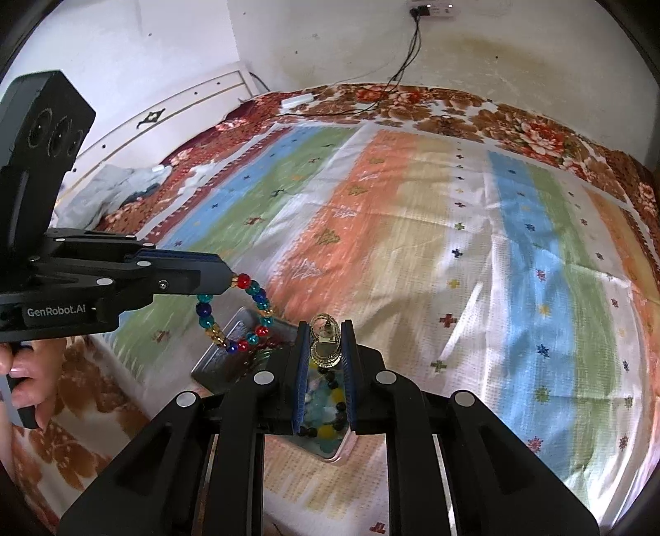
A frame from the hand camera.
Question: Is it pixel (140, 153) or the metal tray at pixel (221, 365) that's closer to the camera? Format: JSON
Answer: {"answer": "metal tray at pixel (221, 365)"}

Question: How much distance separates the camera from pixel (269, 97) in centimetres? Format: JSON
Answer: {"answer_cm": 96.2}

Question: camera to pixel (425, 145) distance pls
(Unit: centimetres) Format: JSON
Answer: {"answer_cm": 56.1}

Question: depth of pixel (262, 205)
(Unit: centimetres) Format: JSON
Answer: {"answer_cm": 45.4}

